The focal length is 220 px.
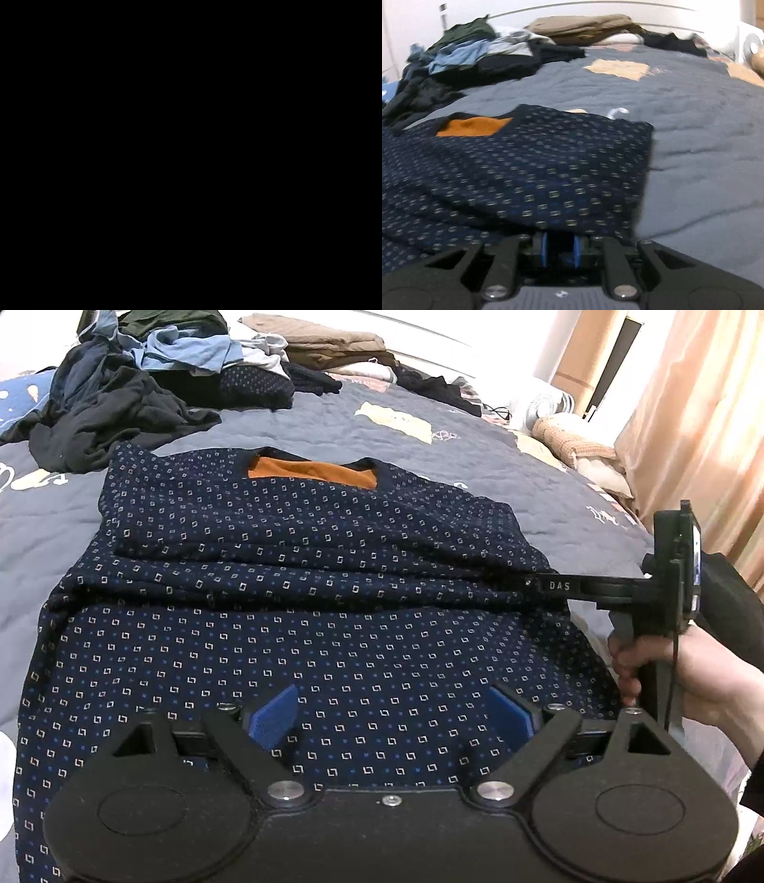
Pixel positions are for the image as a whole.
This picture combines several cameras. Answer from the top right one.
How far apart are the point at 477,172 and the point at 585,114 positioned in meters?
0.167

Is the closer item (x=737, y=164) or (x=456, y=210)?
(x=456, y=210)

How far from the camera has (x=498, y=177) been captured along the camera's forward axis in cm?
17.8

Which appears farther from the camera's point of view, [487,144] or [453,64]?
[453,64]

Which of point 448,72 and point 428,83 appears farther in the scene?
point 448,72

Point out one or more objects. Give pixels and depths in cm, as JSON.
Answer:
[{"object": "sweater", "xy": [519, 178], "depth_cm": 17.6}]

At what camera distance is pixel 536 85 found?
533 mm

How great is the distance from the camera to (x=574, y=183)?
0.168 metres

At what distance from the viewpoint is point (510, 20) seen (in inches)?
53.66

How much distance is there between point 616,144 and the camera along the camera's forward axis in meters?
0.217

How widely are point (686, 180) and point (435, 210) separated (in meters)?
0.238

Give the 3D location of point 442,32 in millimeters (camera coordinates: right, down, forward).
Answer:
(-1125, -1125, 1489)

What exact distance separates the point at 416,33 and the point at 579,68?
1.935 m

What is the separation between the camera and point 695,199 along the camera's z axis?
0.182 m

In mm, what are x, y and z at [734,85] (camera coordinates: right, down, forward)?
(456, -208, 480)

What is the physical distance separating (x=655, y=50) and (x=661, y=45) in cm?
9.6

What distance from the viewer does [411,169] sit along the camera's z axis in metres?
0.196

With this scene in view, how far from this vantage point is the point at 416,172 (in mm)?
190
